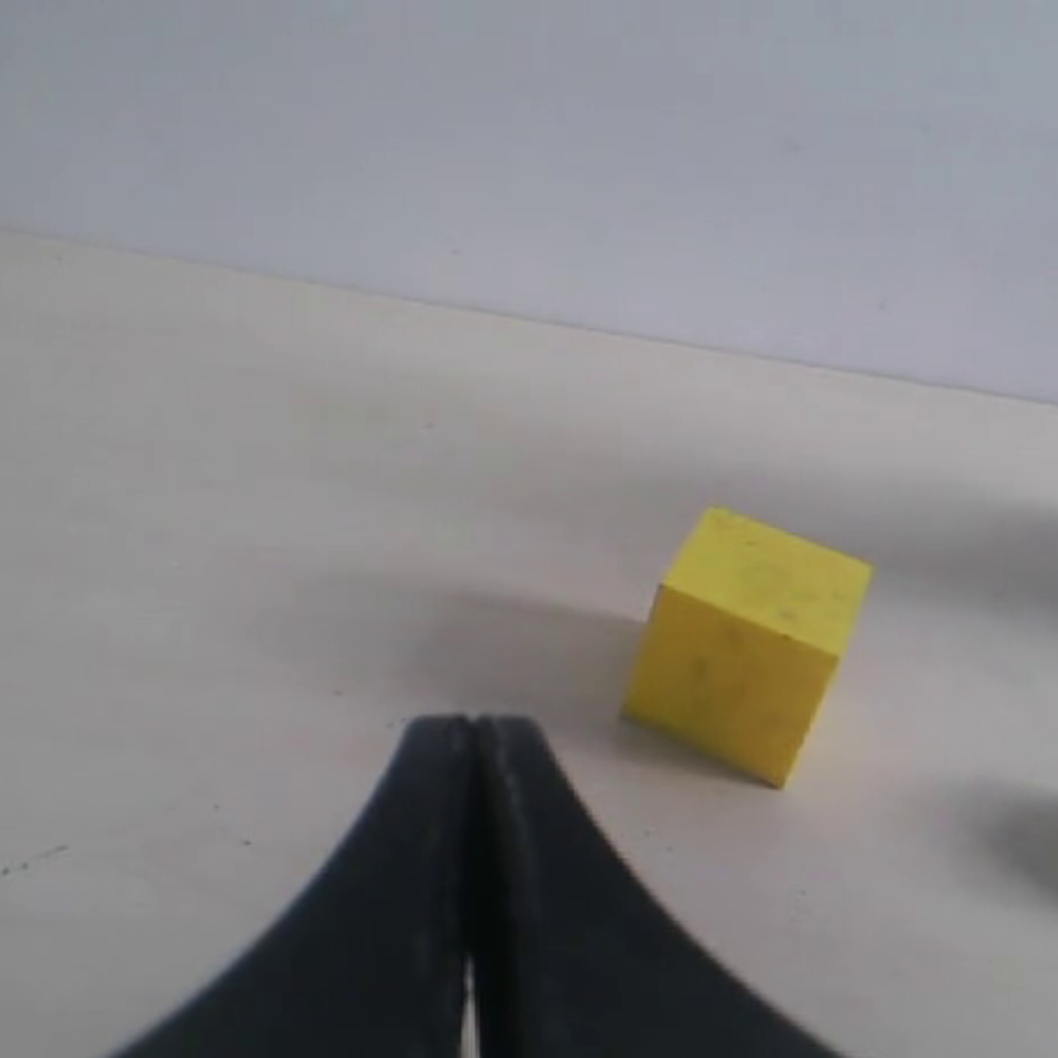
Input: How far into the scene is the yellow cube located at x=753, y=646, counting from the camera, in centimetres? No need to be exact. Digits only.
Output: 36
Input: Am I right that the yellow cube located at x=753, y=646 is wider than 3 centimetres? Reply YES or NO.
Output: YES
